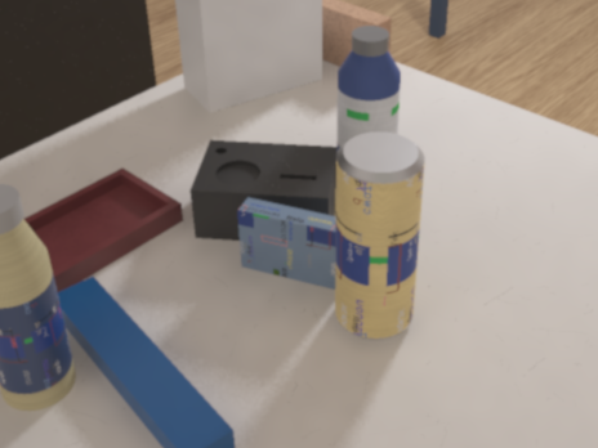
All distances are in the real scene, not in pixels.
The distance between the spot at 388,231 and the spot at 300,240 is 98 mm.
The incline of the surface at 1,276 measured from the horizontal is 71 degrees.
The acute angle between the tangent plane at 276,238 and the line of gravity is 0 degrees.
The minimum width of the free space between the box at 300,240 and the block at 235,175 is 14 mm.
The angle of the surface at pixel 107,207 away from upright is 90 degrees.
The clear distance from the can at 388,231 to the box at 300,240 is 5 mm.
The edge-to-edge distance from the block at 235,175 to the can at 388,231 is 53 mm.
